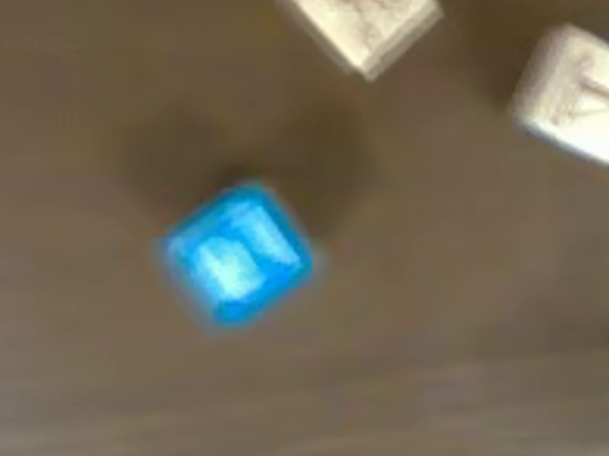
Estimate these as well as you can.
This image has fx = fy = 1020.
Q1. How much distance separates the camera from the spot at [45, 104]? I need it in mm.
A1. Approximately 324 mm.

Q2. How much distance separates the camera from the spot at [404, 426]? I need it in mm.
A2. Approximately 331 mm.

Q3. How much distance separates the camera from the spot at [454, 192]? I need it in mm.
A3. Approximately 321 mm.

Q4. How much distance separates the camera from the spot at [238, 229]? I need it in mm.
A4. Approximately 295 mm.

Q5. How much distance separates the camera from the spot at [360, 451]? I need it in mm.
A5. Approximately 333 mm.

